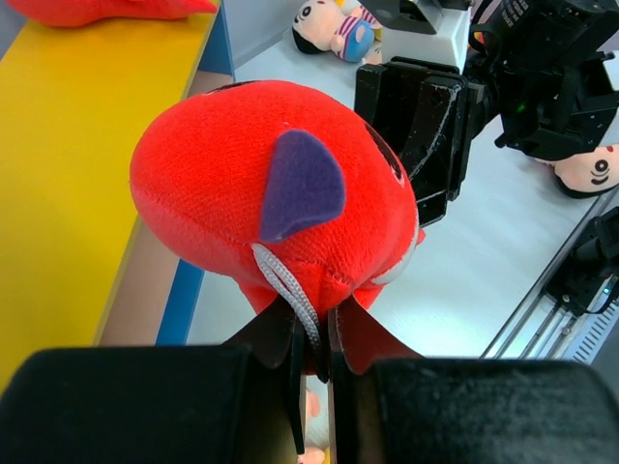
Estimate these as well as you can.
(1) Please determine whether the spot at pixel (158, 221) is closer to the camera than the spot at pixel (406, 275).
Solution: Yes.
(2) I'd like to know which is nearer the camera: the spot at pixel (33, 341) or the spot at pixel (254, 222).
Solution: The spot at pixel (254, 222).
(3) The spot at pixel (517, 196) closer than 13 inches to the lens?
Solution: No.
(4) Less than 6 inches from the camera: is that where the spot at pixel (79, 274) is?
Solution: No.
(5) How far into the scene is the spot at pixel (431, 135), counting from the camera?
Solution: 9.0 inches.
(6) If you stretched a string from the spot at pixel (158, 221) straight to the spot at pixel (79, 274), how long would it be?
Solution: 10.1 inches.
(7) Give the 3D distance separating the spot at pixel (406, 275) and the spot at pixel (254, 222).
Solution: 21.8 inches.
